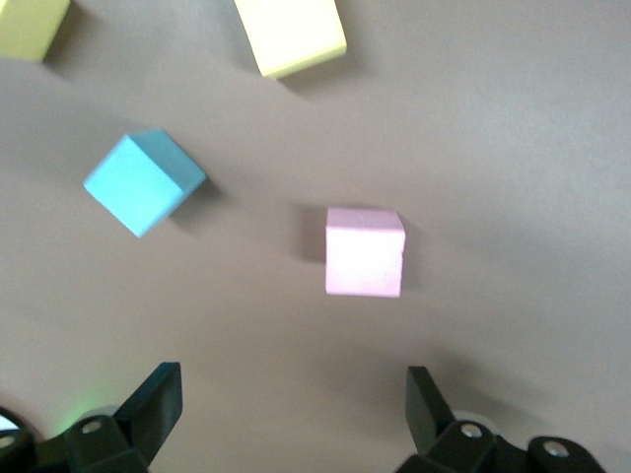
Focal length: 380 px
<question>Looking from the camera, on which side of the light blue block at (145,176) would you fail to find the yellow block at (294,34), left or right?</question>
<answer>left</answer>
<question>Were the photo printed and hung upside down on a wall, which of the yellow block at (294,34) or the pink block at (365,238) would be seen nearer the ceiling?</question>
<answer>the pink block</answer>
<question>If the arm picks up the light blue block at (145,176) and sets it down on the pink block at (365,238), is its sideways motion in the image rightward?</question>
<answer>yes</answer>
